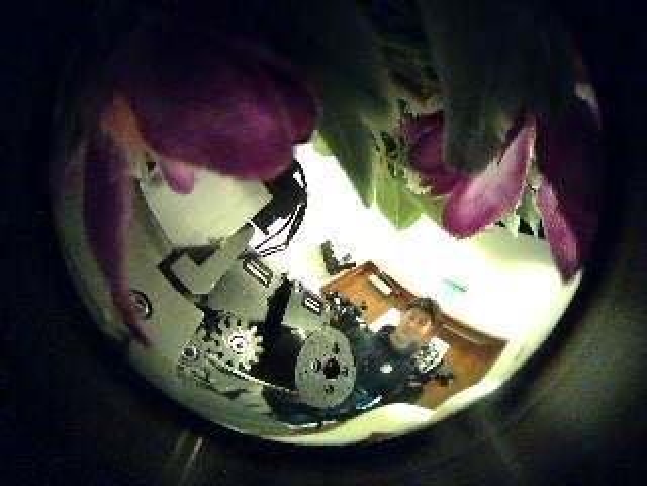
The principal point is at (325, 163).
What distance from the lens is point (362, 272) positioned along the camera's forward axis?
1.396 meters

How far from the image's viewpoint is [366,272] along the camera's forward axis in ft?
4.549
